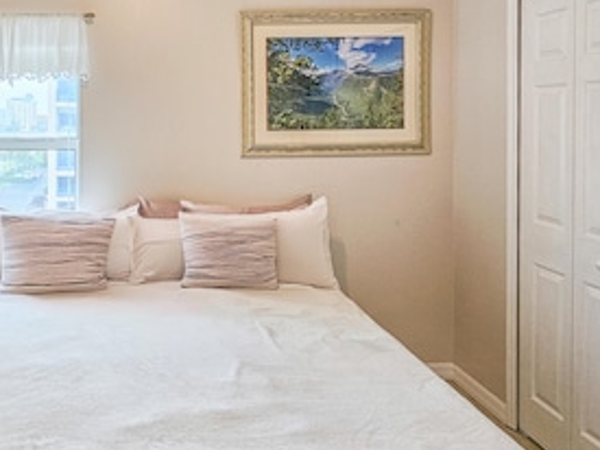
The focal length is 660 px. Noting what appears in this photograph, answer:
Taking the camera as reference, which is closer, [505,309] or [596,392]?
[596,392]

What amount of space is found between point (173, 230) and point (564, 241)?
161cm

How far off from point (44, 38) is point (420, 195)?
211 cm

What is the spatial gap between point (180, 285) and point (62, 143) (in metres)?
1.02

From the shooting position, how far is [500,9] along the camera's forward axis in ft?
10.4

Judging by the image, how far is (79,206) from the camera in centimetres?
328

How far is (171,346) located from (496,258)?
5.79 ft

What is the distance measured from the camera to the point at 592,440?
2821 mm

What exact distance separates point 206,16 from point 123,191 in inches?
39.4

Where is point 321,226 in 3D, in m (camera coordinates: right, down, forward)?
(0.08, -0.01, 3.14)

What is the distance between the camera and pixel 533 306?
3.12 metres

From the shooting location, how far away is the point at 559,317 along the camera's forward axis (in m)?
2.95

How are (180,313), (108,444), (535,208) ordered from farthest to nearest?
(535,208) > (180,313) > (108,444)

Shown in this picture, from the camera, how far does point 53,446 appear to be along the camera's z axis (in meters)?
1.54

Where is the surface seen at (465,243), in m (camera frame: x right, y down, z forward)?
(0.80, 0.07, 3.62)

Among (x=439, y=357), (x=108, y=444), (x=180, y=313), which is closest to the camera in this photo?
(x=108, y=444)

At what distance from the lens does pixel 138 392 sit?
6.10 feet

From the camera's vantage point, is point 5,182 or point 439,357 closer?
point 5,182

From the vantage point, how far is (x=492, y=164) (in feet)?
11.0

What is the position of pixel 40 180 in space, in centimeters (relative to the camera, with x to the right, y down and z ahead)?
(-136, -23, 328)

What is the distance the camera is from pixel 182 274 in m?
3.02

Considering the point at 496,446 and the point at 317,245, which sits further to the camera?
the point at 317,245

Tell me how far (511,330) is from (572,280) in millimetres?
492
